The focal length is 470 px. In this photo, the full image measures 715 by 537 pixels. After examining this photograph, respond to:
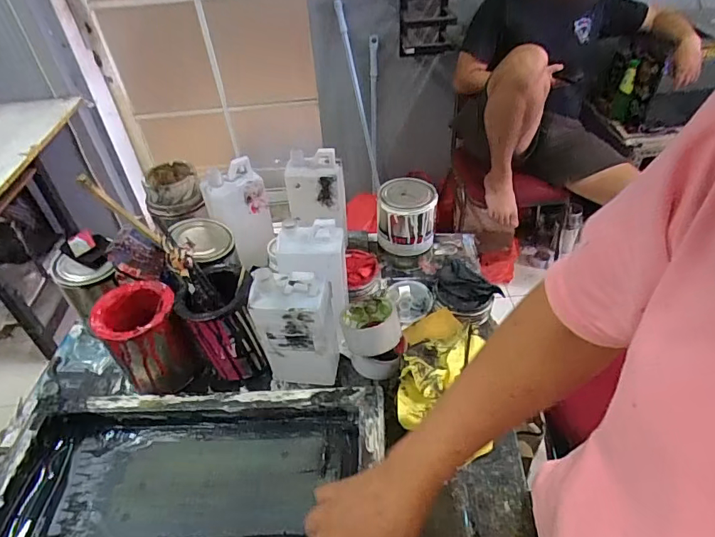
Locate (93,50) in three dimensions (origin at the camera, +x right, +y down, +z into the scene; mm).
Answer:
(-1218, -1004, 2168)

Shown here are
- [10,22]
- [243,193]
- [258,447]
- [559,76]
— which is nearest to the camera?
[258,447]

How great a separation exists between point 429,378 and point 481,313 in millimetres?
188

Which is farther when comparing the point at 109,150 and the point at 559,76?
the point at 109,150

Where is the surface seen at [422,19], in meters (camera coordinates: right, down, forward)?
(0.264, -1.010, 1.912)

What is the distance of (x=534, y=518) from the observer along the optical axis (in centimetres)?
59.5

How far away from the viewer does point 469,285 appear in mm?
829

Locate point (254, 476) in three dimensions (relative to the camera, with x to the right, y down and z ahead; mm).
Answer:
(-134, 271, 613)

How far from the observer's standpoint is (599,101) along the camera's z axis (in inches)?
74.06

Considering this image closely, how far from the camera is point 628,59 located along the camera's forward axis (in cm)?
192.5

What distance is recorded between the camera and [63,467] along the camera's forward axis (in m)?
0.659

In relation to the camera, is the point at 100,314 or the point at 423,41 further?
the point at 423,41

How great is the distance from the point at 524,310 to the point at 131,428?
57.9 cm

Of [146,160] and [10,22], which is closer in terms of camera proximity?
[10,22]

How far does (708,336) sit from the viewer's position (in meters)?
0.237

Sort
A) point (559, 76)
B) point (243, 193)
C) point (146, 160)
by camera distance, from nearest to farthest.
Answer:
point (243, 193) → point (559, 76) → point (146, 160)

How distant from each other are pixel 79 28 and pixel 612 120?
234.0 cm

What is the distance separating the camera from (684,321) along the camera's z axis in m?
0.252

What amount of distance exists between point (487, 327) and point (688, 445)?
58.0cm

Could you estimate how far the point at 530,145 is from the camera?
1.719m

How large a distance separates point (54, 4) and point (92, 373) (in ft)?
6.571

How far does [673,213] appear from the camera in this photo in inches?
10.49

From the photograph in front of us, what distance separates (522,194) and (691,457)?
1.655m
